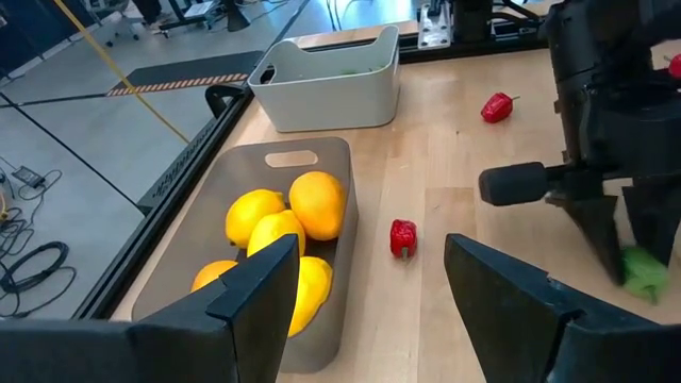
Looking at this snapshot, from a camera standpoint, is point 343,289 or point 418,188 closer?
point 343,289

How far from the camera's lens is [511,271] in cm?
7.6

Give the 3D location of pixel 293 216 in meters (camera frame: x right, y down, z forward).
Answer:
(-0.046, 0.019, 0.314)

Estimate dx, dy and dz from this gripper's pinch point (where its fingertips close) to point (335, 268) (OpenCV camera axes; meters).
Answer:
(-0.016, 0.037, 0.153)

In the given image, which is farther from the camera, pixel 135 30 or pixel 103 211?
pixel 135 30

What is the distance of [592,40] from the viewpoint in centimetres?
23.0

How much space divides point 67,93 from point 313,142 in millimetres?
4174

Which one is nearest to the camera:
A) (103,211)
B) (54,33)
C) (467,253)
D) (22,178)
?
(467,253)

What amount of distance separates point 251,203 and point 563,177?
10.30 inches

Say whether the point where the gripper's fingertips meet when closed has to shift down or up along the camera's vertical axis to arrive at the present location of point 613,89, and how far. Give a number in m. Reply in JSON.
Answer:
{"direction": "up", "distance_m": 0.089}

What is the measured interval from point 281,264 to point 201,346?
0.116 ft

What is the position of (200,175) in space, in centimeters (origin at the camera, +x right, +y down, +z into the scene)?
(-19.5, -2.8, 47.0)

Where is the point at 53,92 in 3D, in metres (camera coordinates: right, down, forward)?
(-2.960, -1.055, 3.486)

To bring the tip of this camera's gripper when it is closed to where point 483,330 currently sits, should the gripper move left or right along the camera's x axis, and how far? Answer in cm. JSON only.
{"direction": "right", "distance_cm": 2.4}

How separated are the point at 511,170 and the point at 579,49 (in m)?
0.095

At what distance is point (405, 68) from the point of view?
0.554m

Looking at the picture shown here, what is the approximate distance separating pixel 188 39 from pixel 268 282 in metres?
4.369

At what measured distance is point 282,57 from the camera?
53.6 cm

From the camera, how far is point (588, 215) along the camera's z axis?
0.249m

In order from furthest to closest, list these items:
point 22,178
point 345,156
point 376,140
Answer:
point 22,178
point 376,140
point 345,156

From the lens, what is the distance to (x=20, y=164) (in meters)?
2.483

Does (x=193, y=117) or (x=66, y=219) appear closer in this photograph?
(x=66, y=219)

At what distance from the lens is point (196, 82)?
285.6cm

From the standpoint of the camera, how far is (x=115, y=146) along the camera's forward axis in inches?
93.58

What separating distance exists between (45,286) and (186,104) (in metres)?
1.562

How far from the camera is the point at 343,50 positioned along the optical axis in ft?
1.718

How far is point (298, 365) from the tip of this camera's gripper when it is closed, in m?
0.185
